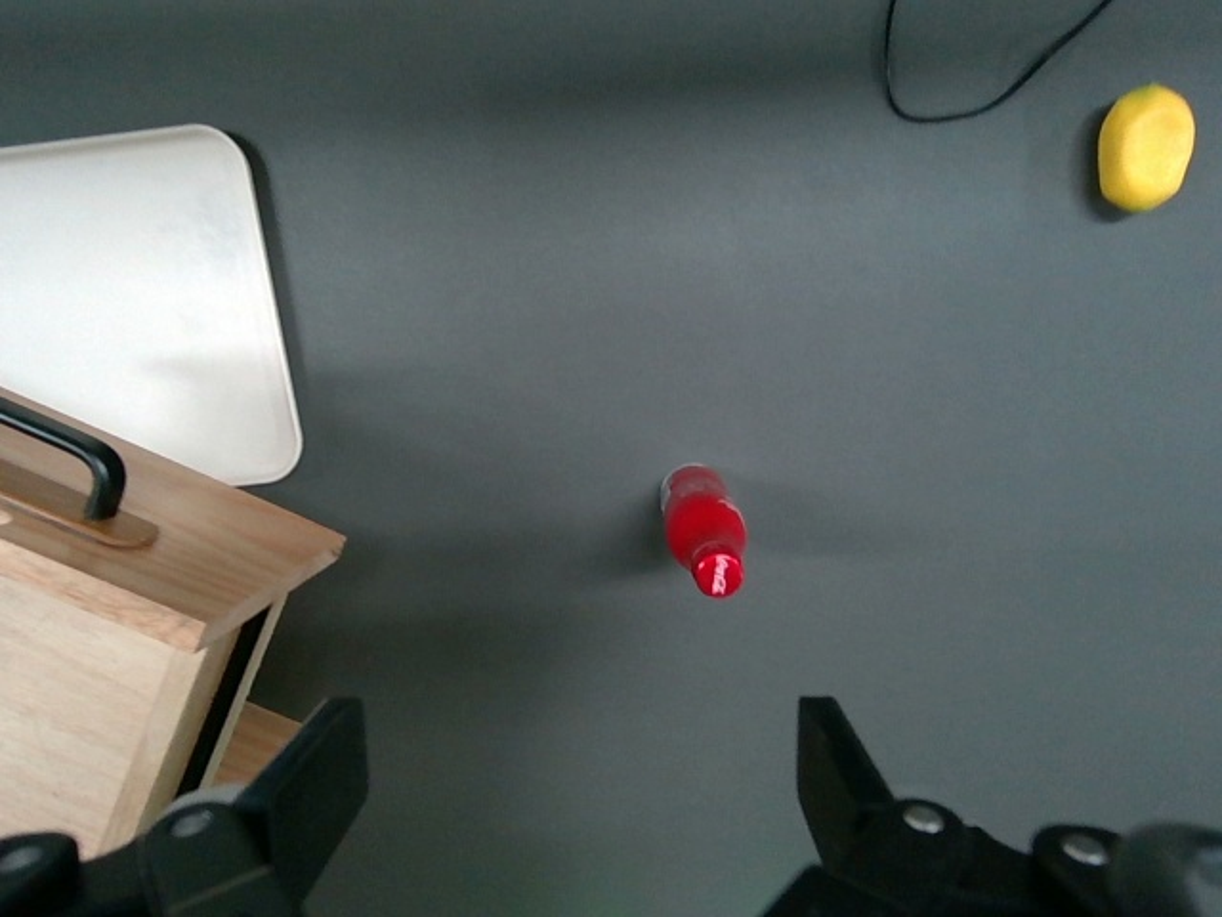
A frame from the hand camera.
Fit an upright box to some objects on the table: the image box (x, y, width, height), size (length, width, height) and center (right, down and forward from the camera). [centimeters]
red bottle: [661, 464, 86, 134]; [4.3, 4.2, 19.3]; [5.8, 3.4, 49.8] cm
yellow lemon: [1098, 84, 97, 128]; [7.8, 5.0, 4.8]; [37.1, -21.8, 51.8] cm

